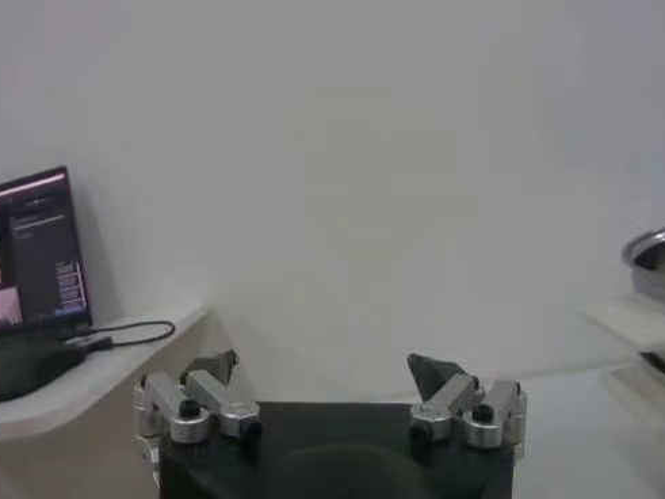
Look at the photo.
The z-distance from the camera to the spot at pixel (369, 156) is 649 millimetres.
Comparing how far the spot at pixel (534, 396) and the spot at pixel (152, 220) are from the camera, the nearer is the spot at pixel (534, 396).
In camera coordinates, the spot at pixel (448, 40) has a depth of 625 millimetres.
